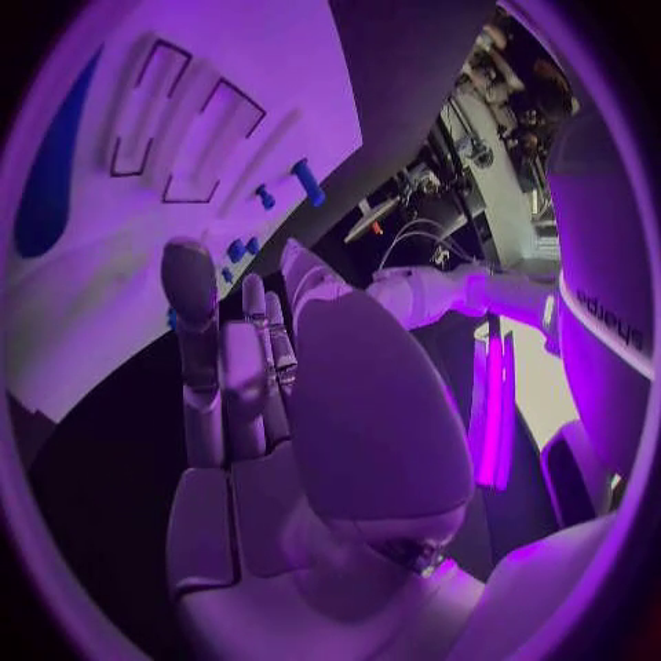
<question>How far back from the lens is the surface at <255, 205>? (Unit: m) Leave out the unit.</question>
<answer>0.188</answer>
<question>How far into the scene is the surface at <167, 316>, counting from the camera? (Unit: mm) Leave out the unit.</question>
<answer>219</answer>
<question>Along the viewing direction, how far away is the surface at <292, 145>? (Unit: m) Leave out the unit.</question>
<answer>0.142</answer>
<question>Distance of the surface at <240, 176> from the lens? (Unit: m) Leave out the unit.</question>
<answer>0.131</answer>
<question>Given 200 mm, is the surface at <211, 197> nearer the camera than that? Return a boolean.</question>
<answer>True</answer>
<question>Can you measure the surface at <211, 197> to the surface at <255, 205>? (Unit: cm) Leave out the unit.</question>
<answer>8.9</answer>
